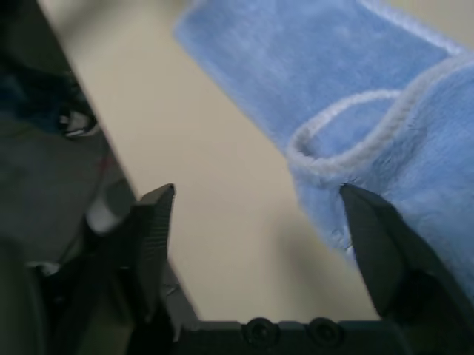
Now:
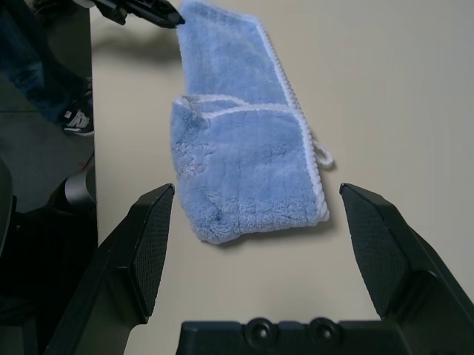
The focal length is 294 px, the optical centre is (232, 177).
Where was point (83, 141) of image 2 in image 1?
[91, 140]
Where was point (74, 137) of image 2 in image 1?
[80, 139]
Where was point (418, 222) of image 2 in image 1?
out of view
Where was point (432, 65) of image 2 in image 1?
out of view
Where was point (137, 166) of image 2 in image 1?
[183, 162]
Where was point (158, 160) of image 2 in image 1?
[208, 145]
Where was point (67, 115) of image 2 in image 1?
[62, 121]
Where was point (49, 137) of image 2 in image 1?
[56, 148]
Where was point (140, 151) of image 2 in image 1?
[179, 143]
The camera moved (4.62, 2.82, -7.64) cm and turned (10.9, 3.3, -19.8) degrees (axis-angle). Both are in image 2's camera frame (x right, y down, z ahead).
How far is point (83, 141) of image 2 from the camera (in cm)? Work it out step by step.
Same point in image 1: (91, 140)
Lens distortion: small
Corrected for the turn = (91, 140) rotated by (-10.9, -3.3, 19.8) degrees = (85, 146)
Parallax in y = 146 - 141 = 5 px, too small to triangulate
Depth by eye ≈ 140.8 cm
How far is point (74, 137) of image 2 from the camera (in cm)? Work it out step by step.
Same point in image 1: (80, 139)
Lens distortion: small
Corrected for the turn = (80, 139) rotated by (-10.9, -3.3, 19.8) degrees = (75, 141)
Parallax in y = 141 - 137 = 4 px, too small to triangulate
Depth by eye ≈ 142.6 cm
